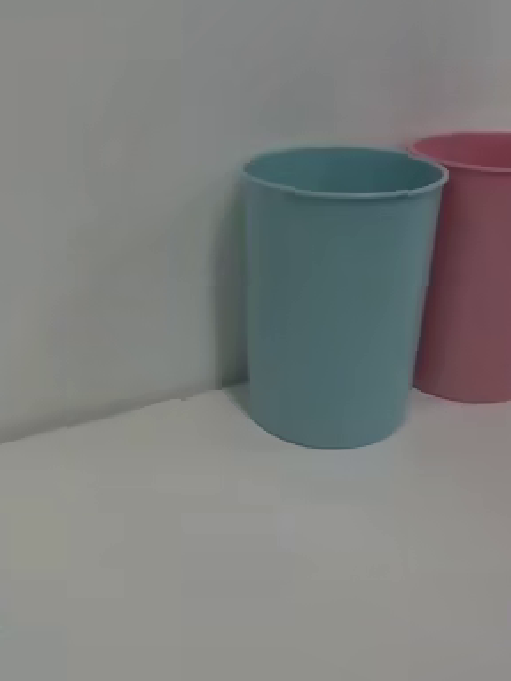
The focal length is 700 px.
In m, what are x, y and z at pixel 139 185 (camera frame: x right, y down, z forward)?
(-0.095, -0.126, 0.587)

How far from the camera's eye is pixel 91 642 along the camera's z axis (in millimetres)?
414

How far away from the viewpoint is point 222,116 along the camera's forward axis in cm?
59.6

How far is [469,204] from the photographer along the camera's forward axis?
0.592 metres

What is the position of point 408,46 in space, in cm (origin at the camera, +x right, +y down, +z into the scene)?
(13.8, -26.3, 64.8)

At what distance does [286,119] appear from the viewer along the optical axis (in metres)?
0.622

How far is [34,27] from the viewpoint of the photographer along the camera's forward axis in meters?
0.511

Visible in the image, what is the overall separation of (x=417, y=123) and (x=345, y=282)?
23.7cm

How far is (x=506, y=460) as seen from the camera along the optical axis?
0.587 metres

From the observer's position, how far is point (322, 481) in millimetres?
564

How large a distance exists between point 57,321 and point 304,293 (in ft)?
0.699

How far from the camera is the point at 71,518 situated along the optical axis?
526mm

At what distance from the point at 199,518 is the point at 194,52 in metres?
0.364

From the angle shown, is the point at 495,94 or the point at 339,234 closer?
the point at 339,234

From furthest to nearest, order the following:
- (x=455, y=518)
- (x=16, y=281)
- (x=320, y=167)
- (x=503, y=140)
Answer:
(x=503, y=140) → (x=320, y=167) → (x=16, y=281) → (x=455, y=518)

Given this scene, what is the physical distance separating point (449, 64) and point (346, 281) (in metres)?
0.278

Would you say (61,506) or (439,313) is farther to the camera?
(439,313)

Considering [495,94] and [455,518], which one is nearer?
[455,518]

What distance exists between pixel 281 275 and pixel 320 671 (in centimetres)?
29.3

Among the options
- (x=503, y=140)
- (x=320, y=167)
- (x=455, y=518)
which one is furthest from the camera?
(x=503, y=140)

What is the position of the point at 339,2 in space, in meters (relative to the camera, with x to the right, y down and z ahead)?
(0.070, -0.280, 0.604)

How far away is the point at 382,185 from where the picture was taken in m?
0.632

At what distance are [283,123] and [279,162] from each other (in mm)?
35
